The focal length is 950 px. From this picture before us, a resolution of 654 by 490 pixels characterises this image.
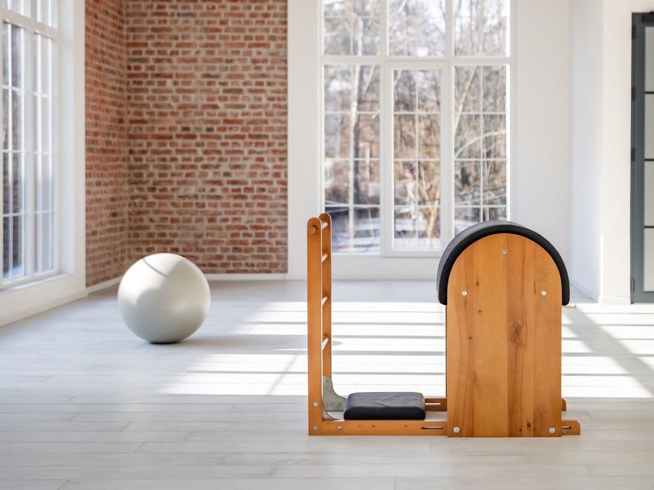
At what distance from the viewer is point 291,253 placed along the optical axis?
10.4 meters

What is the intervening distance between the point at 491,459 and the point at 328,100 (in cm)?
723

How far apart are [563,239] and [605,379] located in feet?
16.9

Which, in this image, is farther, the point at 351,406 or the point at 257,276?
the point at 257,276

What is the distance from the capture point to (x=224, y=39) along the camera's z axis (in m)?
10.3

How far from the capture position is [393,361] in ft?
18.7

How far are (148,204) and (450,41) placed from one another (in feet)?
12.2

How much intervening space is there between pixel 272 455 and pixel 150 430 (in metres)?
0.69

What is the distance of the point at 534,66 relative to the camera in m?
9.96

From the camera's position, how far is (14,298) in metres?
7.58

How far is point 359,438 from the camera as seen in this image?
3992mm

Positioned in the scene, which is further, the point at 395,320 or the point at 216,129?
the point at 216,129

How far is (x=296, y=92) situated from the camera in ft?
33.6

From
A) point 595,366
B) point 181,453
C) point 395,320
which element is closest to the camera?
point 181,453

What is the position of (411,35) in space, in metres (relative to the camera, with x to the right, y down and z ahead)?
(0.91, -2.27, 10.25)

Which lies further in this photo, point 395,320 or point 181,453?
point 395,320

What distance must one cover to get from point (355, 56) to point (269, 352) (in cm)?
506

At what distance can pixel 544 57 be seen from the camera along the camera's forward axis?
9.95m

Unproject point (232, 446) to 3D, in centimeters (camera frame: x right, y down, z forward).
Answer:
(-38, 82, 390)

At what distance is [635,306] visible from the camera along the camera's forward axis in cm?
799

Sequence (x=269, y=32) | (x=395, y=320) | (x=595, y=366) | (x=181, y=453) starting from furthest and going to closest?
(x=269, y=32), (x=395, y=320), (x=595, y=366), (x=181, y=453)

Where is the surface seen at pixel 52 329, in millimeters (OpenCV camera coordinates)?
(-1970, 609, 7108)

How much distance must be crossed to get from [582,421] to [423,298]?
4.47m
